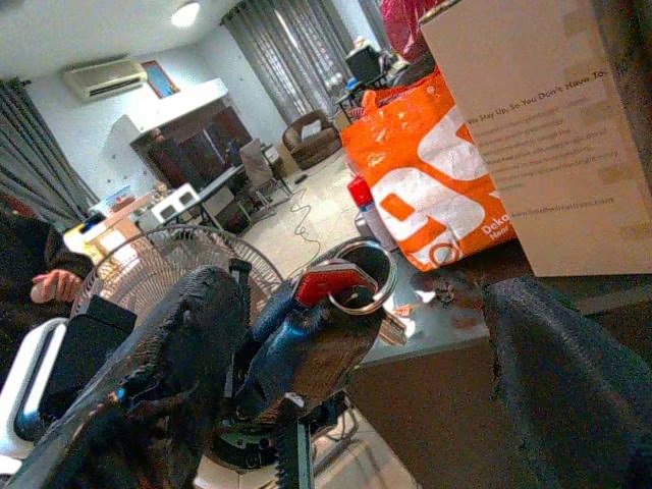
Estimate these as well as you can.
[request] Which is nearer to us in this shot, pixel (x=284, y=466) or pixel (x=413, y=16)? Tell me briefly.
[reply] Closer: pixel (x=284, y=466)
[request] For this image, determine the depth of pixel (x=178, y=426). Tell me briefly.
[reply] 64mm from the camera.
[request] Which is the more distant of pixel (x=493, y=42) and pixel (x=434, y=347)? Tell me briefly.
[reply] Looks like pixel (x=434, y=347).
